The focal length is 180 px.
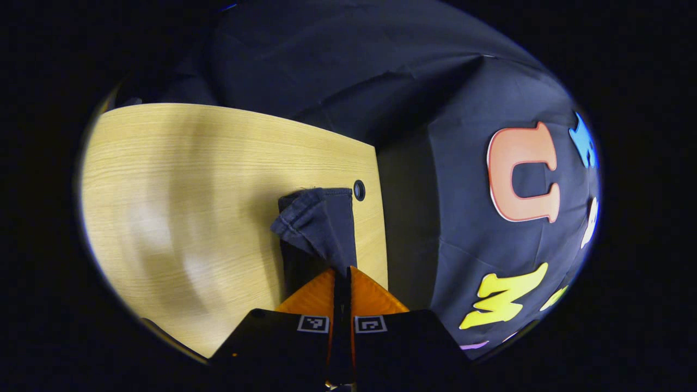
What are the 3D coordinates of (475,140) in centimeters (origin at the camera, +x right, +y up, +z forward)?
(31.5, 16.4, 32.5)

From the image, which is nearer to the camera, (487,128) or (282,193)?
(282,193)

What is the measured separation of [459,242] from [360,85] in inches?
23.58

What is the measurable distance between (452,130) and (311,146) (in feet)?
1.141

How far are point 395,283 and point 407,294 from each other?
2.61 inches

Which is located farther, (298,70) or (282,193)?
(298,70)

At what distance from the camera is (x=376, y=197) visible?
525mm

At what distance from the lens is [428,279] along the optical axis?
1.455 feet

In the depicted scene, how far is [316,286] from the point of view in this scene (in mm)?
103

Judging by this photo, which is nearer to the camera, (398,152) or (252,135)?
(252,135)

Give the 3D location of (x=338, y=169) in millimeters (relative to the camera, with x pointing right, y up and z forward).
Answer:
(-20, 71, 362)

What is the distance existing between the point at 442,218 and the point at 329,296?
410 millimetres

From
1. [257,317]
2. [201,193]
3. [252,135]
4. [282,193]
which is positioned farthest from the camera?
[282,193]

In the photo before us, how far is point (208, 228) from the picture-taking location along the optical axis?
142 mm

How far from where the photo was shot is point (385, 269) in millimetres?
553

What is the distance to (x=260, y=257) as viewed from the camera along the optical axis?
0.640 ft

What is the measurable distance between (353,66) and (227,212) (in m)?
0.530

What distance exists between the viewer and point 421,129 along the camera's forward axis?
16.34 inches

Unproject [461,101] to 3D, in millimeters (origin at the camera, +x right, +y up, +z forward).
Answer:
(296, 289, 314)

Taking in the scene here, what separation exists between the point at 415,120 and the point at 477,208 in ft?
1.052

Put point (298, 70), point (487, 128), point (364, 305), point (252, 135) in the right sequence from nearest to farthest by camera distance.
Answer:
point (364, 305) < point (252, 135) < point (487, 128) < point (298, 70)

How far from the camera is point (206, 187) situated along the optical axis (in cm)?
14.3

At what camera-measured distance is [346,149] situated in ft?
1.300
